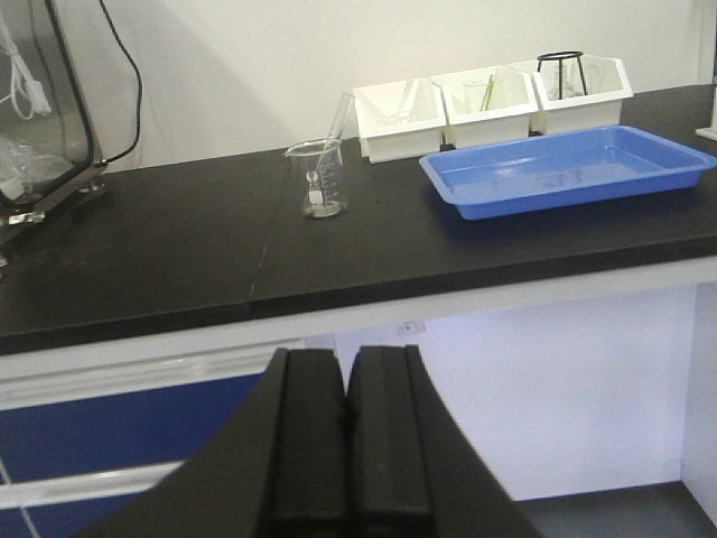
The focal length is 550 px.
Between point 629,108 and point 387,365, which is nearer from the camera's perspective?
point 387,365

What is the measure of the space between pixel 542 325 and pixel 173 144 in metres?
0.884

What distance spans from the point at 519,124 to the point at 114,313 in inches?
28.86

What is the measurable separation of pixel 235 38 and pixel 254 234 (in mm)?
615

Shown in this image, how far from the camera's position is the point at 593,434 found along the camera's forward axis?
1.109 metres

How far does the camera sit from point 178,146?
127.7 centimetres

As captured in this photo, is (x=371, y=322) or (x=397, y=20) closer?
(x=371, y=322)

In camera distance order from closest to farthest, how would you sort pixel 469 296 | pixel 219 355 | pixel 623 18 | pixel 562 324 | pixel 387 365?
pixel 387 365
pixel 469 296
pixel 219 355
pixel 562 324
pixel 623 18

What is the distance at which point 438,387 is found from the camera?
1.070 meters

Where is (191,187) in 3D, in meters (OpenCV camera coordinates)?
(-0.276, -0.112, 1.054)

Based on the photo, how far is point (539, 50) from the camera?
46.58 inches

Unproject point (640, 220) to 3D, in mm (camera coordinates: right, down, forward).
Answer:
(334, -29, 608)

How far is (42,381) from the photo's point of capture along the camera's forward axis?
0.643 metres

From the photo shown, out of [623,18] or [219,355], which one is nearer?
[219,355]

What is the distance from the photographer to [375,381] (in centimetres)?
10.4

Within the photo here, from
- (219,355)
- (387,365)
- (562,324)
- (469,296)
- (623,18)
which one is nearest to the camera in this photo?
(387,365)

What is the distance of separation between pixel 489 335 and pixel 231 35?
2.669 feet

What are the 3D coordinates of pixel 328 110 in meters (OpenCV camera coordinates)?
(-0.017, -0.306, 1.239)

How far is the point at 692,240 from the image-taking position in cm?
55.0

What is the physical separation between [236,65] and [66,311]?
747mm

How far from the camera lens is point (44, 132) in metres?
1.008

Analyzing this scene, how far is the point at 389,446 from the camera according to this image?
0.283 feet

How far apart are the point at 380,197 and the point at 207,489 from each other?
2.497ft
